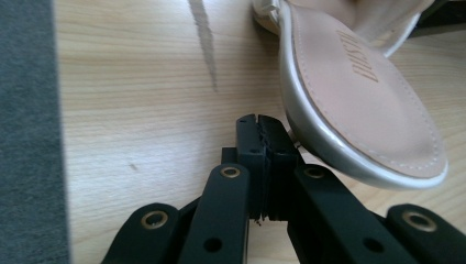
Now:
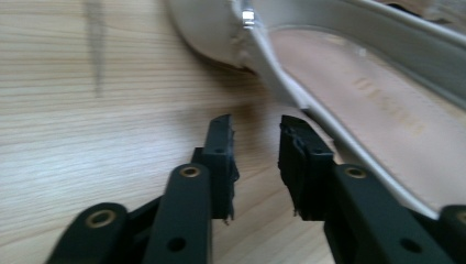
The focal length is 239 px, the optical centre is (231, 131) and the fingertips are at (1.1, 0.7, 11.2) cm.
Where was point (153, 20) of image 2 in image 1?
[246, 27]
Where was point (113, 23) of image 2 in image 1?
[217, 30]
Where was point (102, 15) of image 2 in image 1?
[208, 23]
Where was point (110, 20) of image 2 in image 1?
[214, 27]
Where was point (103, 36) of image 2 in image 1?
[211, 41]
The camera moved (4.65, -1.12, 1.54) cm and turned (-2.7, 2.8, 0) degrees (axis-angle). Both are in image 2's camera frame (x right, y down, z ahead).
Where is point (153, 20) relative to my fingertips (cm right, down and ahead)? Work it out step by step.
In image 1: (246, 27)
Lens distortion: small
Without the rotation = (246, 27) rotated by (2.7, -2.8, 0) degrees = (235, 14)
Disparity in x = 235 − 153 = 82 px
Pixels from centre = 235 − 231 = 4 px
Depth = (focal length × move right − pixels from centre × move ahead) ÷ disparity = (239 × 4.65 − 4 × 1.54) ÷ 82 = (1111.35 − 6.16) ÷ 82 = 1105.19 ÷ 82 = 13.5 cm
Right of the camera = (x − centre x) × depth ÷ focal length = (153 − 231) × 13.5 ÷ 239 = -4.4 cm
Down from the camera = (y − centre y) × depth ÷ focal length = (20 − 131) × 13.5 ÷ 239 = -6.3 cm
Offset = (right, down, depth) − fingertips = (-4.4, -6.3, 13.5) − (1.1, 0.7, 11.2) = (-5.5, -7.0, 2.3) cm
Would the fingertips close on that exact spot? no
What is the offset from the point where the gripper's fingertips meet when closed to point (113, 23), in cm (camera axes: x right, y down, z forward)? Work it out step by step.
In image 1: (217, 30)
Lens distortion: small
Without the rotation = (217, 30) rotated by (2.7, -2.8, 0) degrees = (205, 16)
Disparity in x = 205 − 113 = 92 px
Pixels from centre = 205 − 231 = -26 px
Depth = (focal length × move right − pixels from centre × move ahead) ÷ disparity = (239 × 4.65 − (-26) × 1.54) ÷ 92 = (1111.35 − (-40.04)) ÷ 92 = 1151.39 ÷ 92 = 12.5 cm
Right of the camera = (x − centre x) × depth ÷ focal length = (113 − 231) × 12.5 ÷ 239 = -6.2 cm
Down from the camera = (y − centre y) × depth ÷ focal length = (23 − 131) × 12.5 ÷ 239 = -5.6 cm
Offset = (right, down, depth) − fingertips = (-6.2, -5.6, 12.5) − (1.1, 0.7, 11.2) = (-7.3, -6.3, 1.3) cm
Would the fingertips close on that exact spot? no
